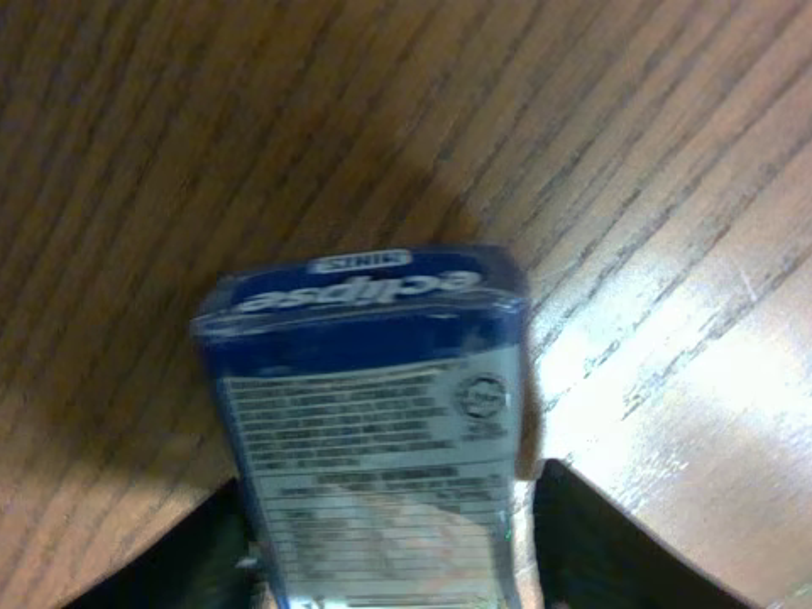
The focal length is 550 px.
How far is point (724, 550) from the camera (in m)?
0.113
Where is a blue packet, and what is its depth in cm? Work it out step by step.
Location: (362, 344)
Edge pixels: (228, 428), (519, 426)
Apparent span = √((519 - 228)² + (428 - 426)²) = 291 px
Actual span ≈ 3.7 cm
Depth = focal length × actual span / apparent span = 550 × 3.7 / 291 = 7.0 cm
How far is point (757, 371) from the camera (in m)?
0.095
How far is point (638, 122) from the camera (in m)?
0.076
